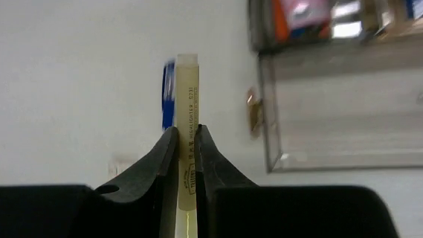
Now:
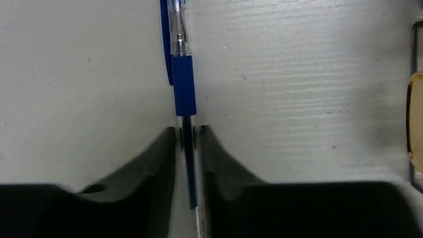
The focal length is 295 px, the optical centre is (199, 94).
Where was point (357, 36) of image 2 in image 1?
[239, 74]
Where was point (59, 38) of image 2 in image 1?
[101, 82]
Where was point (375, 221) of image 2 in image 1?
on the gripper
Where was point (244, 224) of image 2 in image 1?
on the gripper
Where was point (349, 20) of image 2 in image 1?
[234, 66]
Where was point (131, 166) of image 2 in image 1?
on the gripper
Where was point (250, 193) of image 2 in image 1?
on the gripper
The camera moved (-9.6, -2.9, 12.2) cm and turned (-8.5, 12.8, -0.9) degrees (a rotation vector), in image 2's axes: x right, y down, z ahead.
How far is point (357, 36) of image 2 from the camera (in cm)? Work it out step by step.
In image 1: (239, 74)
Lens distortion: small
Without the rotation = (239, 74) rotated by (8.5, -12.8, 0.9) degrees = (173, 29)
Shift in x = 173 - 357 = -184 px
Pixels from centre = 173 - 199 = -26 px
Depth = (focal length * move right - pixels from centre * move ahead) / shift = (295 * (-9.6) - (-26) * 12.2) / (-184) = (-2832 - (-317.2)) / (-184) = -2514.8 / (-184) = 13.7 cm
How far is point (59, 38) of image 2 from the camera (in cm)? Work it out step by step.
In image 1: (101, 82)
Lens distortion: small
Without the rotation = (101, 82) rotated by (8.5, -12.8, 0.9) degrees = (18, 31)
Shift in x = 18 - 59 = -41 px
Pixels from centre = 18 - 199 = -181 px
Depth = (focal length * move right - pixels from centre * move ahead) / shift = (295 * (-9.6) - (-181) * 12.2) / (-41) = (-2832 - (-2208.2)) / (-41) = -623.8 / (-41) = 15.2 cm
